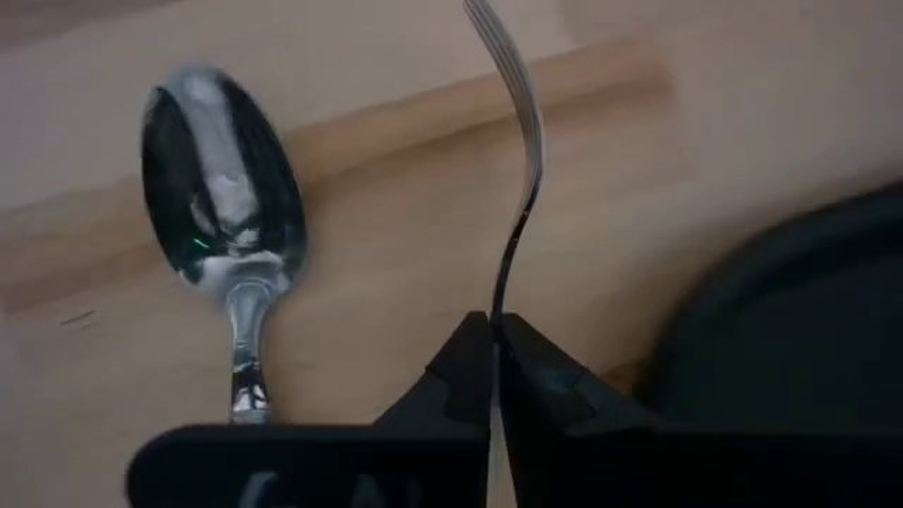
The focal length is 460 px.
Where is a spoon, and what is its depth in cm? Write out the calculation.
Pixel: (226, 198)
Edges: (169, 266), (303, 217)
Size in pixels = √((303 - 169)² + (266 - 217)²) = 143 px
Physical size ≈ 3.7 cm
Depth = focal length · physical size / size in pixels = 460 · 3.7 / 143 = 11.9 cm
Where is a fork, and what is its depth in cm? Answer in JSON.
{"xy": [534, 153], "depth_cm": 13.0}
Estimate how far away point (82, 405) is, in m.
0.12
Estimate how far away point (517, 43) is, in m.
0.13
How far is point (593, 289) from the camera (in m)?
0.13
